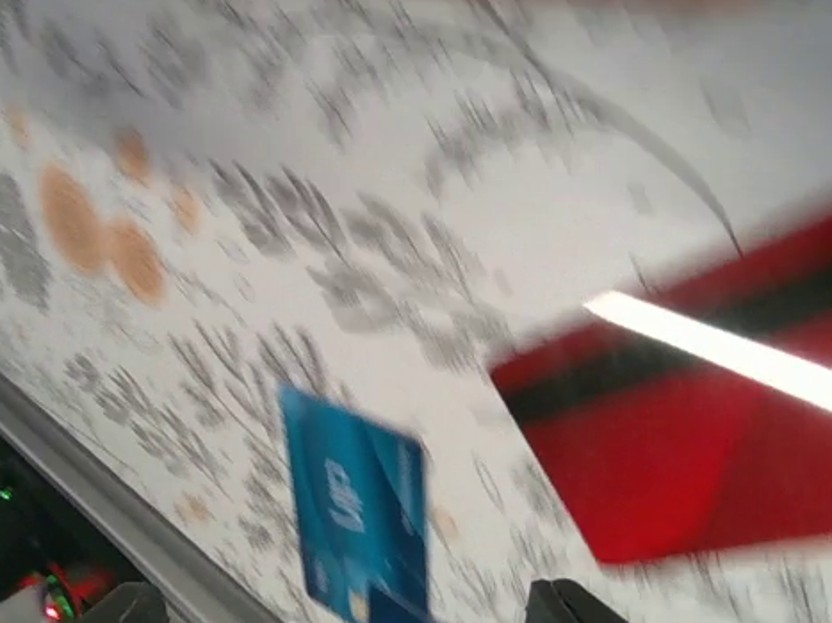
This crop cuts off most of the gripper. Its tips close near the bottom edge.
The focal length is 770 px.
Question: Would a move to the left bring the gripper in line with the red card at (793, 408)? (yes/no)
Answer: no

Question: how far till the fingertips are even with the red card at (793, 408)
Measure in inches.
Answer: 1.5

